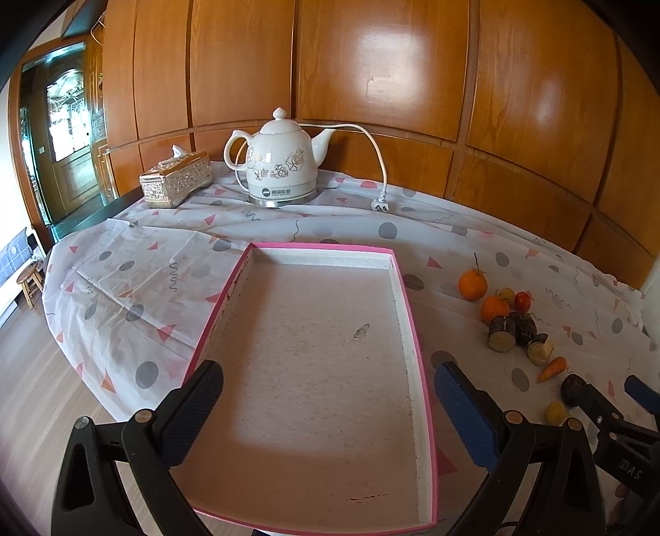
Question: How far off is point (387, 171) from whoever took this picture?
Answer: I'd say 20.2 inches.

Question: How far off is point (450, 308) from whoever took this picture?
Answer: I'd say 11.3 inches.

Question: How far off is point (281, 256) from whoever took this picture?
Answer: I'd say 12.7 inches.

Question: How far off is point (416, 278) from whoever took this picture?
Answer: I'd say 12.7 inches.

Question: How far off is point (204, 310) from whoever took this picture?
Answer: I'd say 10.4 inches.

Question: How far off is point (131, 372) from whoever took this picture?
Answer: I'd say 7.7 inches.

